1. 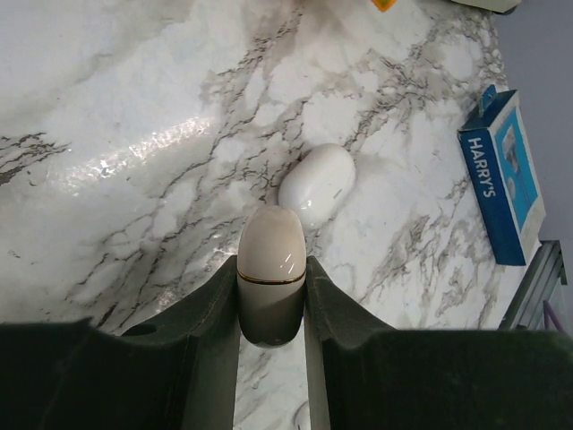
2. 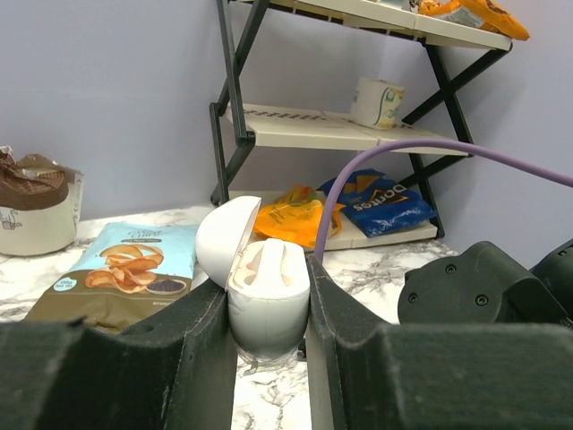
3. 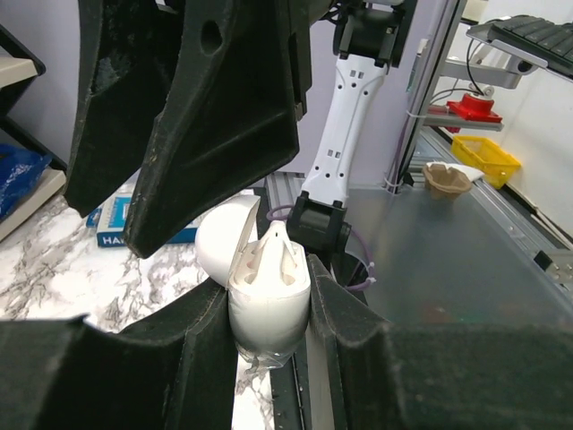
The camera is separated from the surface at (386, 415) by 3.9 cm.
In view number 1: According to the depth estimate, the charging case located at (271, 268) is 11.4 cm from the camera.
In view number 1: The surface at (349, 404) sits 5.4 cm from the camera.
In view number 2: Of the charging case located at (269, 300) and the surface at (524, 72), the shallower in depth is the charging case located at (269, 300).
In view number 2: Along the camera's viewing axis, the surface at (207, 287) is 10.3 cm out.
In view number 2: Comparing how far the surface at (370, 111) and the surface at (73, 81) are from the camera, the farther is the surface at (370, 111).
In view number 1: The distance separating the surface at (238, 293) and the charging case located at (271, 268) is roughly 1.4 cm.
